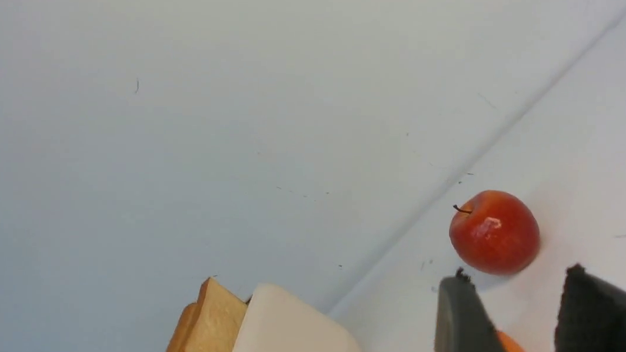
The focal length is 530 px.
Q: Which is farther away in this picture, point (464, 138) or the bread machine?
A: Point (464, 138).
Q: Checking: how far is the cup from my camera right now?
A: Not visible.
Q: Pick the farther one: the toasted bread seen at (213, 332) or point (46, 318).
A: Point (46, 318).
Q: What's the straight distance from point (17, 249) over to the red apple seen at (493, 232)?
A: 734 millimeters.
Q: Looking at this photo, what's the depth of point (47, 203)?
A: 822 millimeters.
